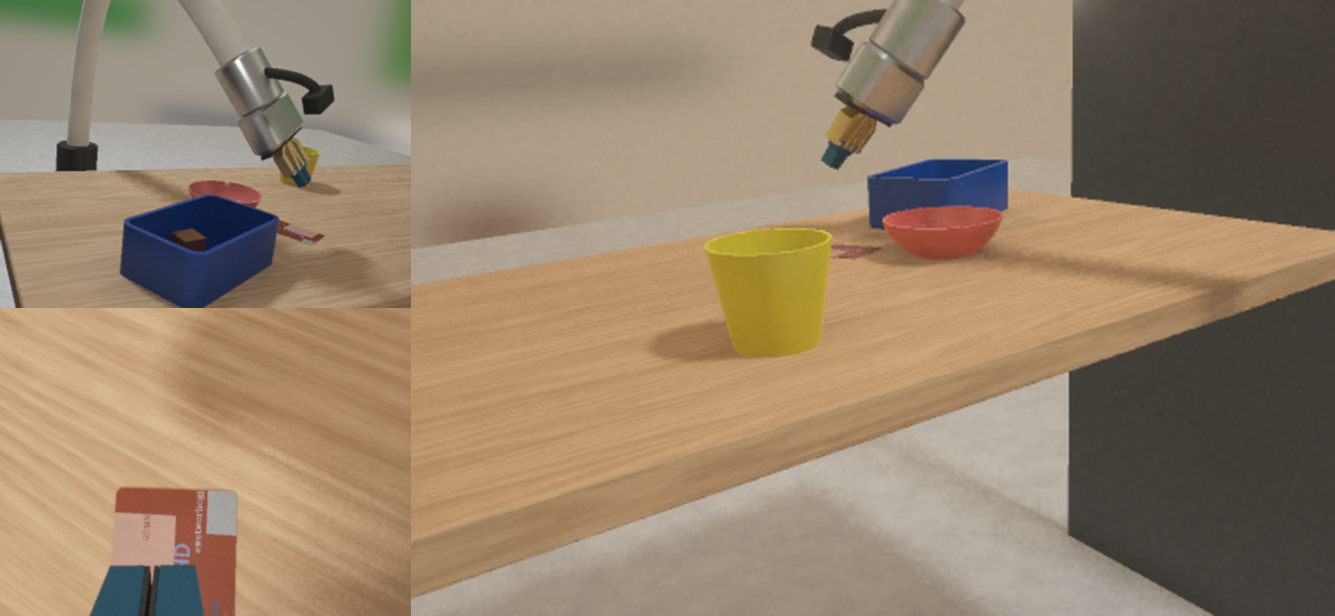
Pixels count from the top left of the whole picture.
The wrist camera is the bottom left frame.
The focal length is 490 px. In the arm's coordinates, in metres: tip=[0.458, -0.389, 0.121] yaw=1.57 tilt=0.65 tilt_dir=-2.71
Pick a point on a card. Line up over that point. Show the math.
Card: pixel (183, 540)
Where the gripper would land if it went straight down: (238, 556)
Offset right in the image ≈ -0.022 m
Offset up in the image ≈ 0.005 m
Image right, in the arm's axes = (cos(yaw), sin(yaw)) = (cos(1.57), sin(1.57)) = (0.001, 1.000)
Image up, in the arm's axes = (-sin(yaw), cos(yaw)) = (-1.000, 0.001)
Move = offset right × image right + offset up × image up = -0.022 × (0.001, 1.000) + 0.005 × (-1.000, 0.001) = (-0.005, -0.022) m
New position = tip + move = (0.458, -0.389) + (-0.005, -0.022) = (0.453, -0.411) m
Distance to move = √((-0.005)² + (-0.022)²) = 0.023 m
Lined up to begin with (within 0.02 m)? 0.023 ≥ 0.02, so no
